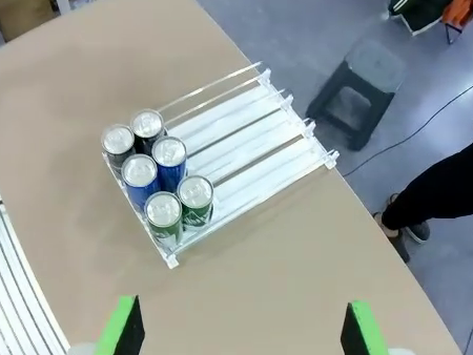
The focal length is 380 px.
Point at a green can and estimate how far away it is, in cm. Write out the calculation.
Location: (196, 188)
Opposite edges: (181, 202), (212, 202)
Apparent span = 212 − 181 = 31 px
Actual span ≈ 4.4 cm
Depth = focal length × actual span ÷ apparent span = 380 × 4.4 ÷ 31 = 53.9 cm
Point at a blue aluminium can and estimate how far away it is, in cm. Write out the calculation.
Location: (169, 153)
Opposite edges: (157, 164), (185, 164)
Apparent span = 185 − 157 = 28 px
Actual span ≈ 4.2 cm
Depth = focal length × actual span ÷ apparent span = 380 × 4.2 ÷ 28 = 57.0 cm
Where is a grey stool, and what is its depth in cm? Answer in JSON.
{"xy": [349, 113], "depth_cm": 183.5}
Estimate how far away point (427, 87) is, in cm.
202.9
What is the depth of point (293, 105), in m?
1.86
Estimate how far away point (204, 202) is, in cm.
53.2
